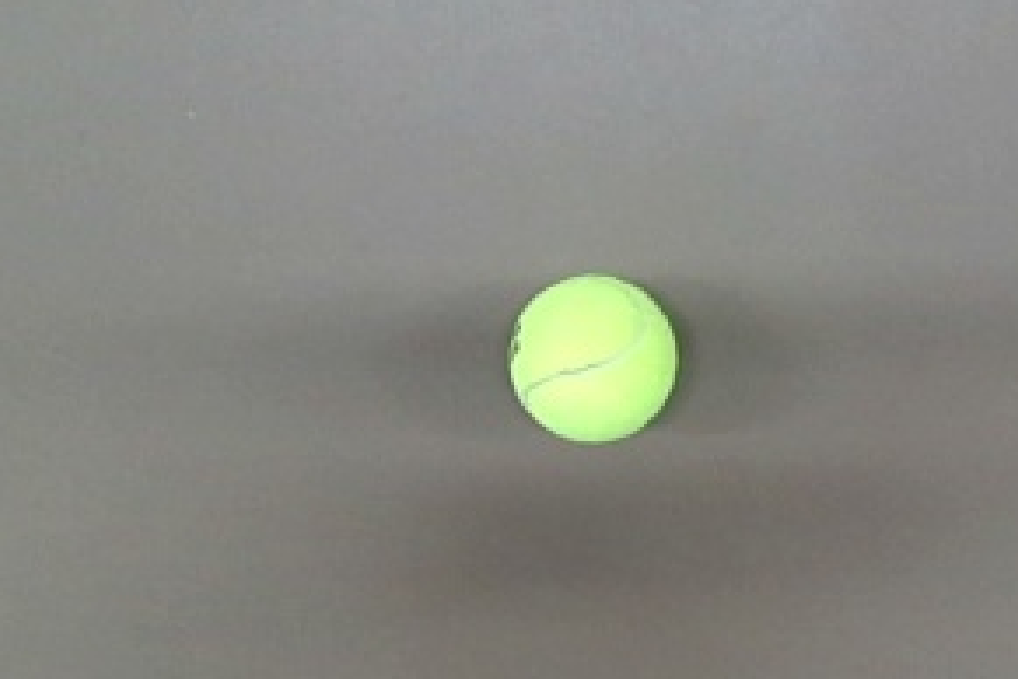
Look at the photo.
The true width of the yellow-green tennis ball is 6.1 centimeters.
